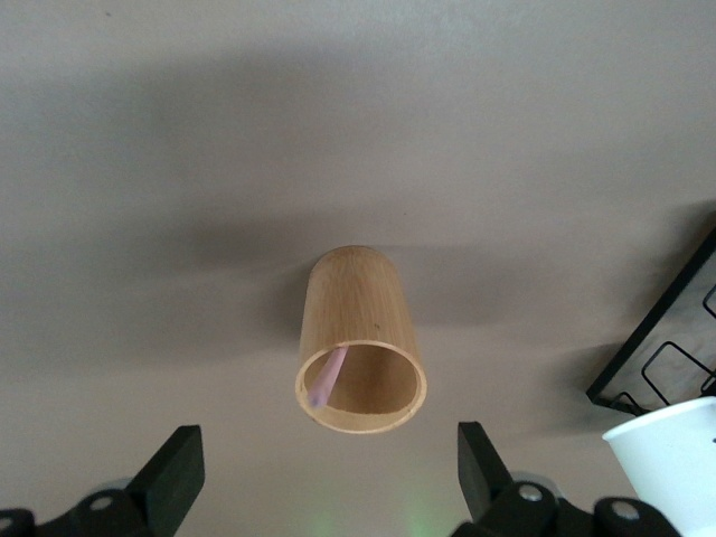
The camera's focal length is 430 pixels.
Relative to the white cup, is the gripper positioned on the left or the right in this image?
left

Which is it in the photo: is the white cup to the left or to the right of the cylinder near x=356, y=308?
right

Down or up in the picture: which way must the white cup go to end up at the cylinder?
up

